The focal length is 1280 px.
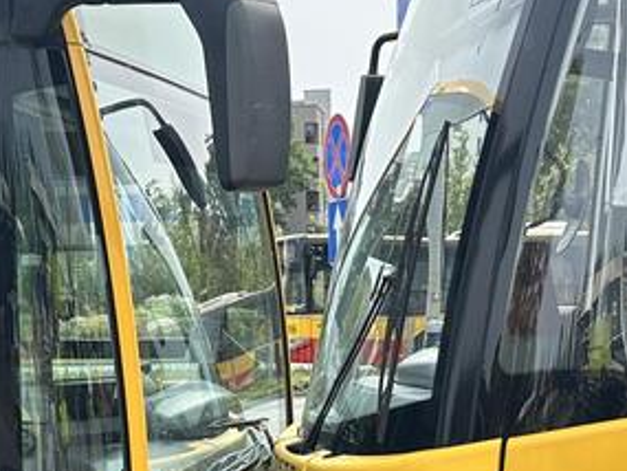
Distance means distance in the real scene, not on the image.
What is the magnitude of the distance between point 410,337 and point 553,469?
52 cm

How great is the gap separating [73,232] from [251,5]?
76cm

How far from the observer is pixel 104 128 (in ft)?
11.1

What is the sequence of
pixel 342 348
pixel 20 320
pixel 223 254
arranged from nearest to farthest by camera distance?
pixel 20 320 < pixel 342 348 < pixel 223 254

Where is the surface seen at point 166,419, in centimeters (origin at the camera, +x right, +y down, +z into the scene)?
(-42, 53, 366)

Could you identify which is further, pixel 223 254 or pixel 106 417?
pixel 223 254

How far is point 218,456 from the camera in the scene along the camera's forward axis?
413cm

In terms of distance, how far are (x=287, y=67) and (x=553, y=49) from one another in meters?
0.70

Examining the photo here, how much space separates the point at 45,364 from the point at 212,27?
945 mm

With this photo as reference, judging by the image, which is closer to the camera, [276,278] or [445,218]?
[445,218]

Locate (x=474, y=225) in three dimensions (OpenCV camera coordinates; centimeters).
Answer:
(41, -2, 329)

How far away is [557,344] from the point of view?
3.20 metres

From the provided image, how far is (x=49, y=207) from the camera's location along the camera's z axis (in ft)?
10.6

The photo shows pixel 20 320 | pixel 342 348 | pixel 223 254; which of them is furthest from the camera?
pixel 223 254

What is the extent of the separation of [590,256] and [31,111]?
56.6 inches

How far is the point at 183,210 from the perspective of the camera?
13.5ft

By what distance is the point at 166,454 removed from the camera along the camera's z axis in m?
3.61

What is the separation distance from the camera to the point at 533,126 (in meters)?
3.25

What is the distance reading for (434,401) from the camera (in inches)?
129

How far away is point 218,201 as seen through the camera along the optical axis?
449 centimetres

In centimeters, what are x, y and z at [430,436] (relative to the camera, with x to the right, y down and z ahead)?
(30, 51, 326)

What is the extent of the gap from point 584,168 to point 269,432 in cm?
199
